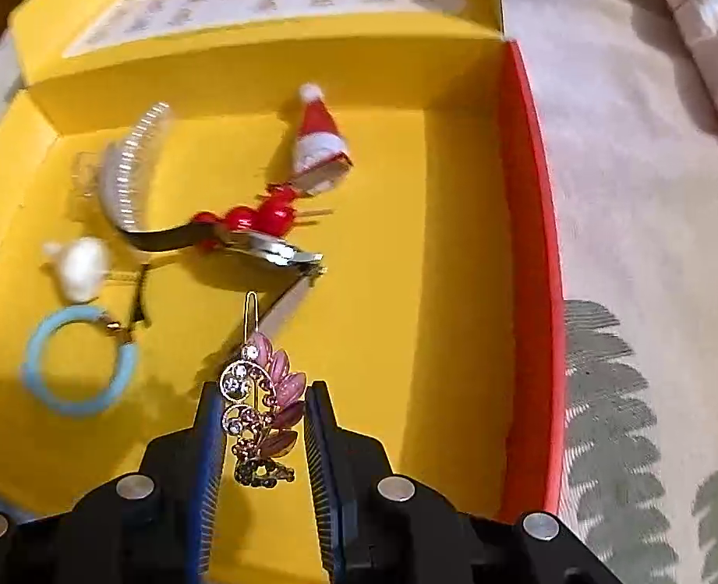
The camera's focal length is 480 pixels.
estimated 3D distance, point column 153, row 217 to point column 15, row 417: 13.7 cm
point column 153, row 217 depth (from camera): 25.0 cm
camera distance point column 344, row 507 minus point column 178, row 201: -17.8 cm
